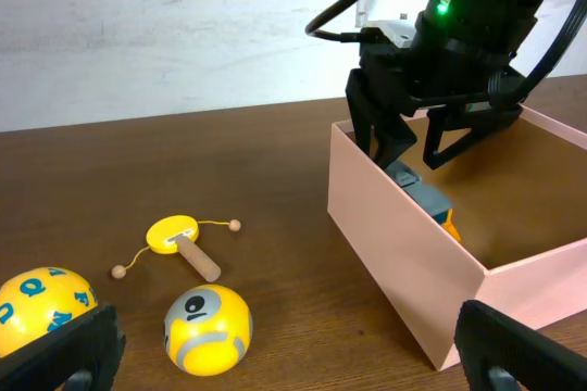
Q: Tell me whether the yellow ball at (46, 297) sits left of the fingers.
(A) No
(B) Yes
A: (B)
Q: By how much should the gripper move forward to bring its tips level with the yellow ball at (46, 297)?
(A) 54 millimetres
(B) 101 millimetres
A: (B)
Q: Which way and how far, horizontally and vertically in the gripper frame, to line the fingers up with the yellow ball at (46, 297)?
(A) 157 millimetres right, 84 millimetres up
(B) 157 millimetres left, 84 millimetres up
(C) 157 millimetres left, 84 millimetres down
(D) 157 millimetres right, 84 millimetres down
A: (C)
